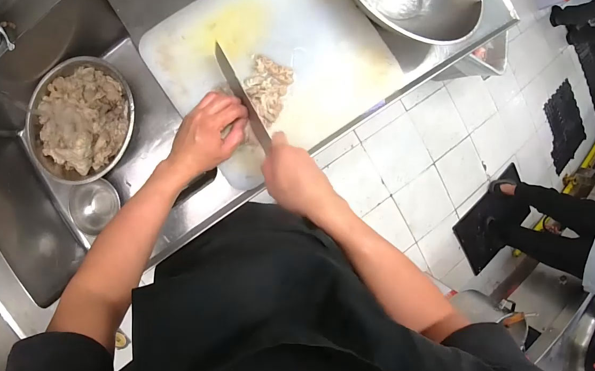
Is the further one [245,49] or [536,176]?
[536,176]

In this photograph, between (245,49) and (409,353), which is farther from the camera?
(245,49)

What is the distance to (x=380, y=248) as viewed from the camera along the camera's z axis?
406 mm

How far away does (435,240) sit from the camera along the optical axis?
165.3 cm

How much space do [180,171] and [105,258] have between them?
171 mm

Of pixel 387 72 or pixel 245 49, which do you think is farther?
pixel 387 72

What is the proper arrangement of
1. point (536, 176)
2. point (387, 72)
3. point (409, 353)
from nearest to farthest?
point (409, 353) < point (387, 72) < point (536, 176)

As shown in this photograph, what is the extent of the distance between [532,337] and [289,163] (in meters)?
1.34

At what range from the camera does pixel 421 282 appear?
1.279 ft

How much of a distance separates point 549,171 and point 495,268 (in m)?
0.80

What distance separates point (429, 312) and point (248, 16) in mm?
546

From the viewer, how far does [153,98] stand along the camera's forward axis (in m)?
0.85

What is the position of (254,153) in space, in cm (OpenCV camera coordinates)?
(-7.2, -5.4, 55.2)

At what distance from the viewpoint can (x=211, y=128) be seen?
453mm

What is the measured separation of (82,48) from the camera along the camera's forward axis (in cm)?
71.2

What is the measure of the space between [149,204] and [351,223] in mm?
273

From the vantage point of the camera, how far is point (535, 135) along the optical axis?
5.750ft

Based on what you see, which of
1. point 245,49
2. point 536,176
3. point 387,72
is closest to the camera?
point 245,49

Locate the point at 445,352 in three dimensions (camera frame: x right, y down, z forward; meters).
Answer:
(0.120, 0.130, 0.217)

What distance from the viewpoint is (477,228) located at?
1736 mm

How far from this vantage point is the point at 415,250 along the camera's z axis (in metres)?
1.64

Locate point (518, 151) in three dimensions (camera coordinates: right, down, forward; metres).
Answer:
(1.395, -0.231, 1.721)

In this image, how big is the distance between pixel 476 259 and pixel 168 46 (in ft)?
6.32
